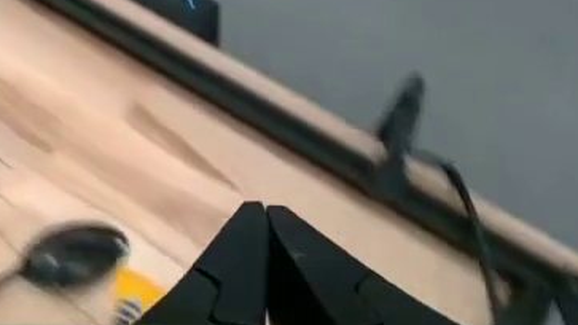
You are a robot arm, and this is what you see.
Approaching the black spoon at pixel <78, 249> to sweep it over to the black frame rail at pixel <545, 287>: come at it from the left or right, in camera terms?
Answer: Left.
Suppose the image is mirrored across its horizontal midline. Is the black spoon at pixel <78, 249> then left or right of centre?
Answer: Left.
